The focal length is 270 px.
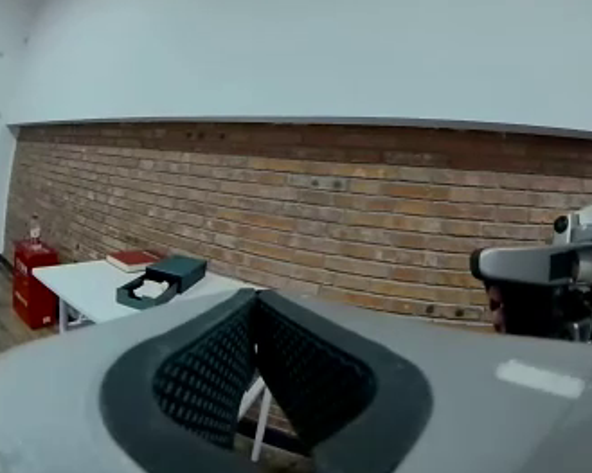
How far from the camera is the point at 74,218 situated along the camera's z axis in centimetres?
144.9

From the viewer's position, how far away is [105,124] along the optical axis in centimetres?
132.8

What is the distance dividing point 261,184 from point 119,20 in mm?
1420

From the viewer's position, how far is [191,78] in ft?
3.248

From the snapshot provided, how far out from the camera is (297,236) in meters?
1.079

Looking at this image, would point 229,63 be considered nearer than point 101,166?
Yes

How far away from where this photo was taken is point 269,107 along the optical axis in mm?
921

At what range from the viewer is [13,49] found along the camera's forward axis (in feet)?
4.452

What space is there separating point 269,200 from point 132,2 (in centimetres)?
152.6

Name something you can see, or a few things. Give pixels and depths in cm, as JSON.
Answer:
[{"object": "box", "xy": [144, 290], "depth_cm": 79.0}]

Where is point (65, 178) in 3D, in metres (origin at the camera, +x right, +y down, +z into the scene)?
(-1.605, -0.319, 1.469)

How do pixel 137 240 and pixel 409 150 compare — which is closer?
pixel 409 150

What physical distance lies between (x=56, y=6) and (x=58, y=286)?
2755mm

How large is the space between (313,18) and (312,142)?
19.74 inches

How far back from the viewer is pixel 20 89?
4.788 feet

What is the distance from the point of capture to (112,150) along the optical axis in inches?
51.93

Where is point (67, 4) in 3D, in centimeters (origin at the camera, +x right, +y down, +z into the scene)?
(-195.1, -190.6, 124.6)

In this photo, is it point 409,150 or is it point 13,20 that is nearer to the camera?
point 409,150
